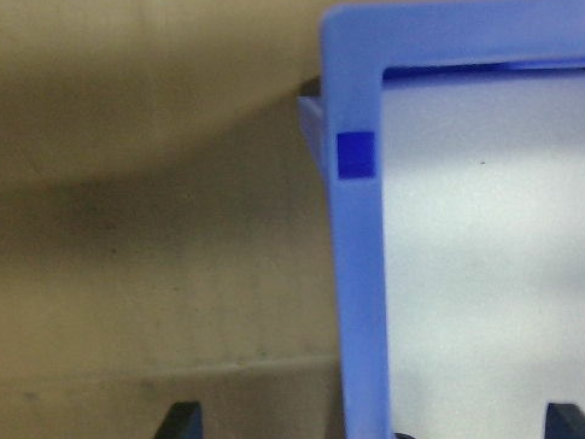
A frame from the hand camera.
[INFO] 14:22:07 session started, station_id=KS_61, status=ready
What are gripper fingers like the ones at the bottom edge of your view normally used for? Grasping and holding objects
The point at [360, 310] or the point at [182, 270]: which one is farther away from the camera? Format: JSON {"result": "point at [182, 270]"}
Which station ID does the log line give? The station ID is KS_61.
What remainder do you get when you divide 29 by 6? The remainder is 5.
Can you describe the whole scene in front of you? A brown surface with soft shadows fills the left side of the view. On the right is part of a blue frame with a rounded corner and a small dark blue square on its side, enclosing a whitish area. Two dark tips, probably your gripper's, poke in along the bottom edge.
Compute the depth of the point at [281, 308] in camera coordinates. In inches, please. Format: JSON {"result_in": 10.6}
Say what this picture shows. It shows part of a blue-framed object with a pale interior next to a plain brown surface, with dark tips at the bottom edge.
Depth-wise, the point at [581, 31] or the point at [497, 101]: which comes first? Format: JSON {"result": "point at [581, 31]"}
